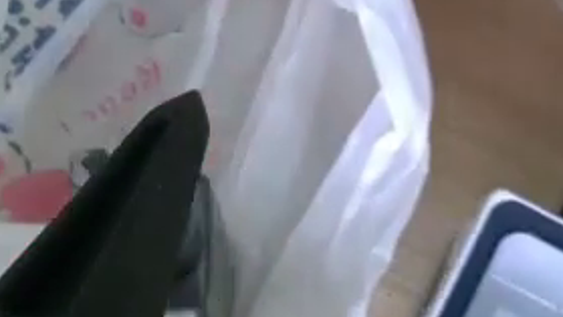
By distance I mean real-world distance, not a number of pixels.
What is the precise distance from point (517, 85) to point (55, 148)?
273mm

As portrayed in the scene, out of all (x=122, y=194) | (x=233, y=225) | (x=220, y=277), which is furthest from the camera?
(x=233, y=225)

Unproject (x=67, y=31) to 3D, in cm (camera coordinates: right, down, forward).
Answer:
(-11.0, -6.8, 37.5)

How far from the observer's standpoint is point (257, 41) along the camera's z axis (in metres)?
0.41

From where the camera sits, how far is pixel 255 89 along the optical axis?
0.40m

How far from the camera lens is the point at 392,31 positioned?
0.31 meters

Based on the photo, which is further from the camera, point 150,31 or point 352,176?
point 150,31

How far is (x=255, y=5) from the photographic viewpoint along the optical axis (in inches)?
16.74

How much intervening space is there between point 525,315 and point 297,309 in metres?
0.11

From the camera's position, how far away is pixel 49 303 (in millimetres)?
87

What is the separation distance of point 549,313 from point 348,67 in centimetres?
17.7

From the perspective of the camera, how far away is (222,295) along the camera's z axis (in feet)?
0.98

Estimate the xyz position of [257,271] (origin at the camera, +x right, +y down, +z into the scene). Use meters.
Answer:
(-0.011, 0.057, 0.346)

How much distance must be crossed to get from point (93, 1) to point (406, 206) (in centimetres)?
20.8

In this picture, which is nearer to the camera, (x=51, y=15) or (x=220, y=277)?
(x=220, y=277)

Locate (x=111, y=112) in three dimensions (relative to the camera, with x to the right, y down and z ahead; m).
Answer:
(-0.090, -0.026, 0.387)

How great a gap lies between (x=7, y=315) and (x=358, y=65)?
31.5cm

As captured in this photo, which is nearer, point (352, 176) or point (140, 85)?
point (352, 176)

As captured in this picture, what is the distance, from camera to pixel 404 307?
13.87 inches

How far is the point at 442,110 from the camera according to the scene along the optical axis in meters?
0.40

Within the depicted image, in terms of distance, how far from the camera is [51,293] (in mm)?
87

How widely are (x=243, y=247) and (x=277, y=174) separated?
0.146 ft

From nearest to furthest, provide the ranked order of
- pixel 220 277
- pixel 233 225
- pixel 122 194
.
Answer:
pixel 122 194 < pixel 220 277 < pixel 233 225
